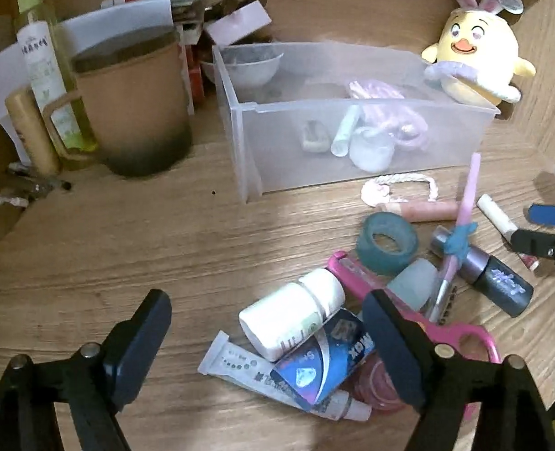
The distance from the white bottle at (290,320) to the yellow bunny-eared plush at (477,60) is 0.441 metres.
From the brown mug at (129,106) to the blue packet at (325,361) it is 0.203 metres.
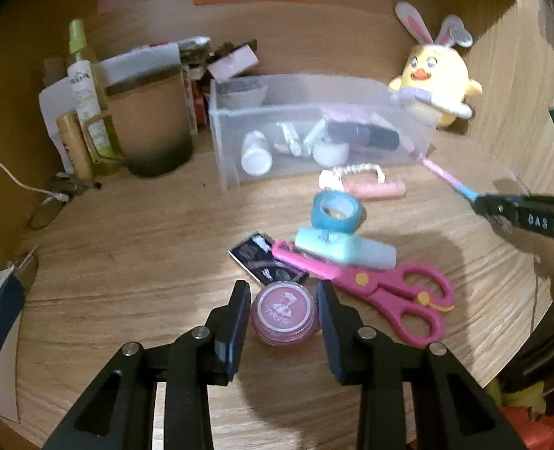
The distance from the spot at pixel (250,156) to the yellow plush chick at (437,80) is 0.380 metres.
From the spot at pixel (379,190) to the brown mug at (148,123) it is 0.236 metres.
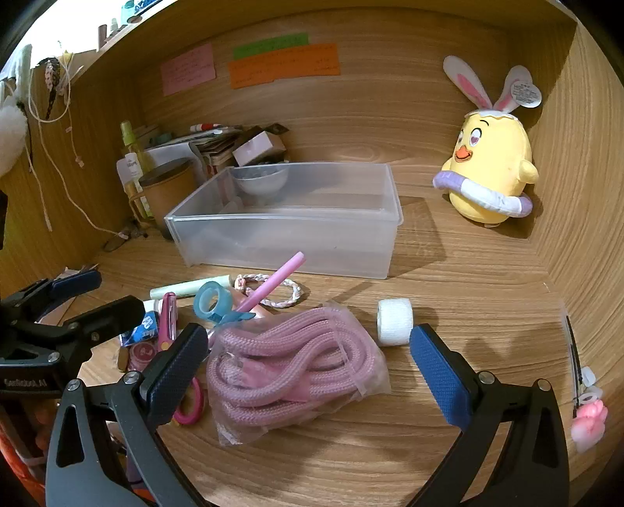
The distance from the spot at pixel (396,272) to the yellow plush chick at (491,171) is 0.190 metres.
From the white tape roll at (394,321) to the spot at pixel (473,212) it is 0.230 metres.
